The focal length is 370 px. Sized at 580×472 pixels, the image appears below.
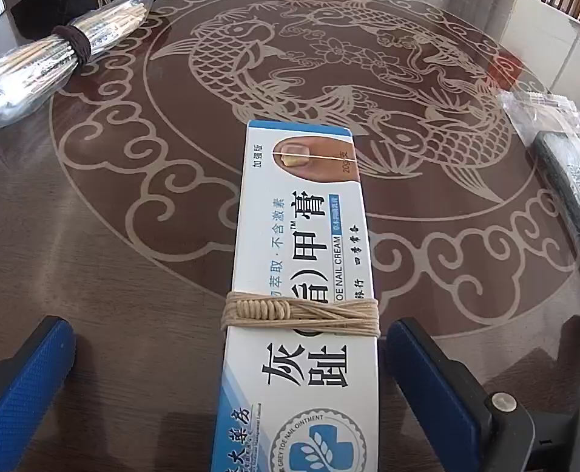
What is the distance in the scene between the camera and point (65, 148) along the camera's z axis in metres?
0.150

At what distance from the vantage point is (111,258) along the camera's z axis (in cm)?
12.5

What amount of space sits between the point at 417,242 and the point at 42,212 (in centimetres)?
15.5

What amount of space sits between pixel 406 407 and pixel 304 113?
0.457 feet

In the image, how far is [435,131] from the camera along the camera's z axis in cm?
18.7

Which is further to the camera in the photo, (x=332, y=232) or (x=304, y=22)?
(x=304, y=22)

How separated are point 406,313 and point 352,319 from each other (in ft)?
0.132

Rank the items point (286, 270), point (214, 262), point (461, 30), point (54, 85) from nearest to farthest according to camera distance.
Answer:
point (286, 270)
point (214, 262)
point (54, 85)
point (461, 30)

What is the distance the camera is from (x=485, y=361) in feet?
0.404

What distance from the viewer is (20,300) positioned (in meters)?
0.109

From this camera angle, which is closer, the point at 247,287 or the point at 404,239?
the point at 247,287

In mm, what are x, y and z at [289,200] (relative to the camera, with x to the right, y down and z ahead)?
(0, -11, 120)

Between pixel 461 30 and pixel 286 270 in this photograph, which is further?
pixel 461 30

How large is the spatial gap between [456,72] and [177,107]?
19.2 cm

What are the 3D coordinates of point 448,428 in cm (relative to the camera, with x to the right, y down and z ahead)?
(4.0, 4.5, 7.5)

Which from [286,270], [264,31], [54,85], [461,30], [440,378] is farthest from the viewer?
[461,30]

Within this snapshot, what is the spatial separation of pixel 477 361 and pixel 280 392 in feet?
0.268

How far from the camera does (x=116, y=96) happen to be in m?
0.173

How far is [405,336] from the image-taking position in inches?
4.21

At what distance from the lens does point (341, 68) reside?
207 mm

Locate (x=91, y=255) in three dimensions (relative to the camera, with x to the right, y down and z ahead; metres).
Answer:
(-0.073, 0.008, 0.124)

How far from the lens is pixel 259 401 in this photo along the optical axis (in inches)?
3.36

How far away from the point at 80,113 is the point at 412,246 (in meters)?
0.171
